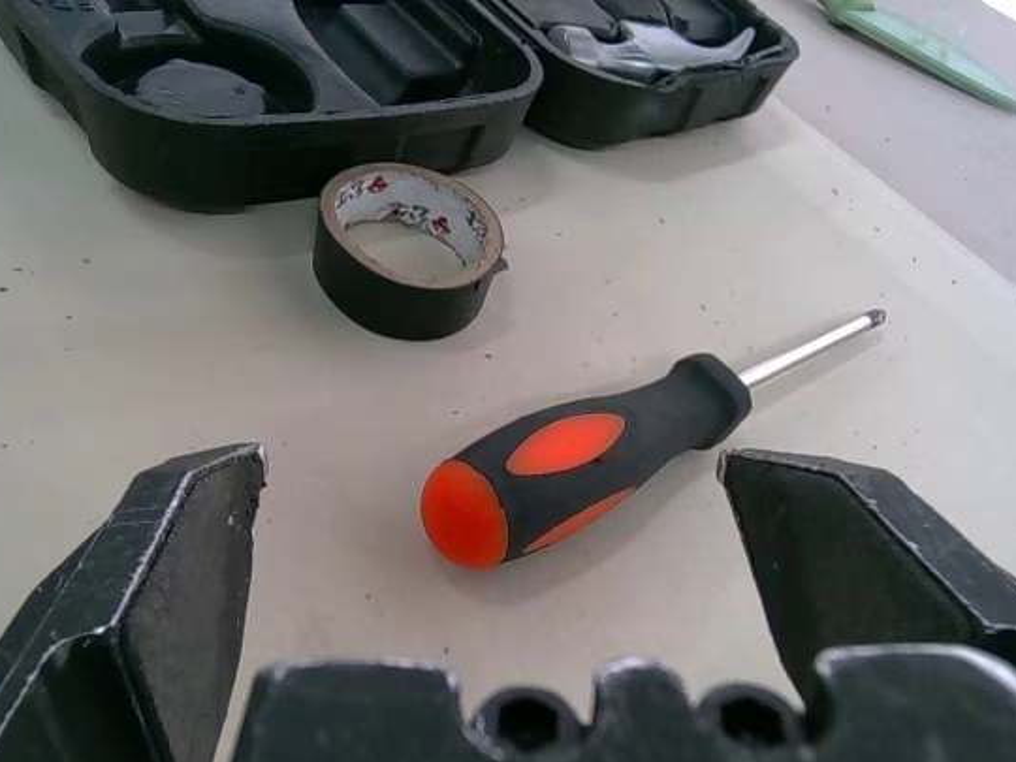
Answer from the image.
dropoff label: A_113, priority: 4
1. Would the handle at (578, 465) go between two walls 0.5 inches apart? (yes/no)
no
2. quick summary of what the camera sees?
A black and orange screwdriver lies on a pale surface between dark gripper jaws, with a roll of dark tape and open black tool cases behind it.
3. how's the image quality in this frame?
Evenly lit and clear enough to make things out, though a little soft and grainy.
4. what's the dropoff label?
A_113
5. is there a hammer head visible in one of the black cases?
Yes, there is.
